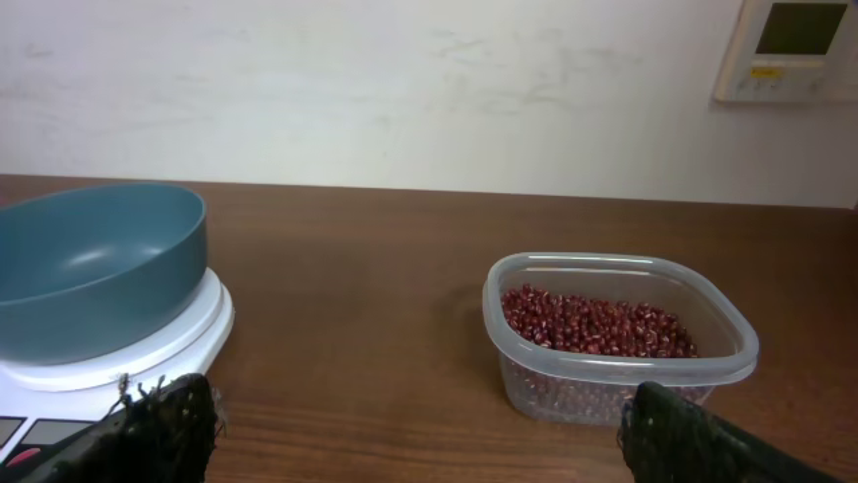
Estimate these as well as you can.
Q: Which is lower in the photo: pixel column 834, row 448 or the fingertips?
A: pixel column 834, row 448
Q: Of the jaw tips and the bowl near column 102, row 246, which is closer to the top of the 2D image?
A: the bowl near column 102, row 246
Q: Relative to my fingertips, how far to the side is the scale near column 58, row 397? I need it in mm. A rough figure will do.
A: 231 millimetres to the left
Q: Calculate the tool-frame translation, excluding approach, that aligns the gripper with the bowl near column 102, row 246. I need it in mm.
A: 273 millimetres to the left and 84 millimetres down
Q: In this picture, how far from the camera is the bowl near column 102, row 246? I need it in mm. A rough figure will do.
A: 363 millimetres
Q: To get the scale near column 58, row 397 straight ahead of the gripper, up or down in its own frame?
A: down
